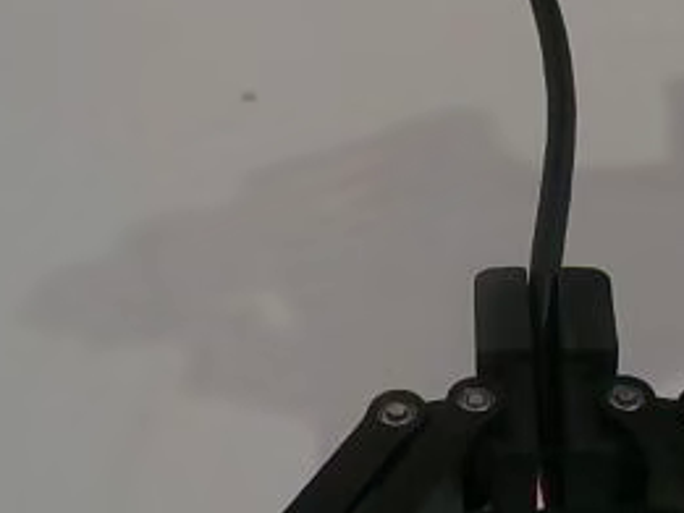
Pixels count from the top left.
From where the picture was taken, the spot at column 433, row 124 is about 33.5 centimeters away.
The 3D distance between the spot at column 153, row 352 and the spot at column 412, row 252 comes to 8.2 centimeters.
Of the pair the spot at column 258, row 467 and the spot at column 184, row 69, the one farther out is the spot at column 184, row 69.
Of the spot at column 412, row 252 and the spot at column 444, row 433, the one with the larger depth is the spot at column 412, row 252.
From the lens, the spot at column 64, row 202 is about 36.4 centimeters away.
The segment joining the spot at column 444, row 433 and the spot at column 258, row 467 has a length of 14.7 centimeters.
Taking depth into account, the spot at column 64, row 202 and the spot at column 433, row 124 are 12.8 centimeters apart.
